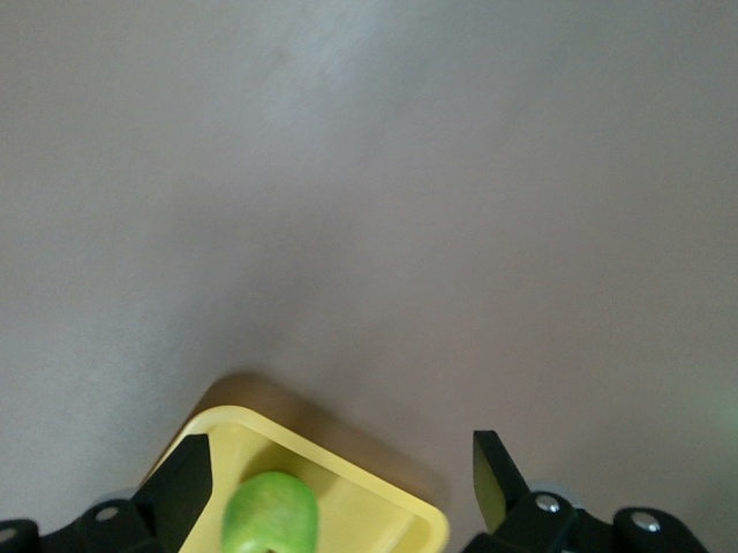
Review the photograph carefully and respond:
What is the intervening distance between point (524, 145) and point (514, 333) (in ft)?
0.547

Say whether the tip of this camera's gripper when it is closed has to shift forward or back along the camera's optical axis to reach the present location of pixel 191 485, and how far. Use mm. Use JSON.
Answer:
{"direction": "back", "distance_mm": 31}

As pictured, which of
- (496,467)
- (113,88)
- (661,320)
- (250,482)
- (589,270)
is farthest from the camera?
(661,320)

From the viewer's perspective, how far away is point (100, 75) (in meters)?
0.296

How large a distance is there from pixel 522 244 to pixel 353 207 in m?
0.153

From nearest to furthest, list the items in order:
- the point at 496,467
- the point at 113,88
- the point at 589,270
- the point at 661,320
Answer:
the point at 496,467 < the point at 113,88 < the point at 589,270 < the point at 661,320

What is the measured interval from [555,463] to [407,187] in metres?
0.330

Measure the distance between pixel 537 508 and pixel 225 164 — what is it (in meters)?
0.300

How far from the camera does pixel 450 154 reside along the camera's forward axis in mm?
356

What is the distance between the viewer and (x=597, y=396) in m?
0.450

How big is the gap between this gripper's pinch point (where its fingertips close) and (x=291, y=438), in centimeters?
21.3

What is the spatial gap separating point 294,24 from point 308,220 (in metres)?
0.138

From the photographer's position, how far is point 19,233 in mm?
311

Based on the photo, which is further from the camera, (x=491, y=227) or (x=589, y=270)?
(x=589, y=270)

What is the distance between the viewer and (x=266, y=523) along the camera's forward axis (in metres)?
0.337

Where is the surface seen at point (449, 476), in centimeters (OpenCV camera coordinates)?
(7.7, 19.6, 44.0)

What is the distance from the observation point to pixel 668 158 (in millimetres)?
395

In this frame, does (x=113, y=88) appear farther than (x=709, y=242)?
No

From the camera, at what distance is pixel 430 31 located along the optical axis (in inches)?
12.97

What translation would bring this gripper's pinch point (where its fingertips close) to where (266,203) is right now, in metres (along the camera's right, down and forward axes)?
(-0.069, -0.117, 0.175)

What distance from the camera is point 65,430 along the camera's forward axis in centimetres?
35.4

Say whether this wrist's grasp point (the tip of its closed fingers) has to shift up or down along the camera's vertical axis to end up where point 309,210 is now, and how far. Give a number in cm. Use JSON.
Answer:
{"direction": "up", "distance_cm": 11.3}

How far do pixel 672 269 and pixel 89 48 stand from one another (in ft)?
1.690

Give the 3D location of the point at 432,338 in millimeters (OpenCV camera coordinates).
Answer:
(54, 53, 396)

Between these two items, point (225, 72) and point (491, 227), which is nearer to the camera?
point (225, 72)

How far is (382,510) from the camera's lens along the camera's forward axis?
429mm

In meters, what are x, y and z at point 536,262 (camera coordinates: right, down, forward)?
(0.147, -0.014, 0.396)
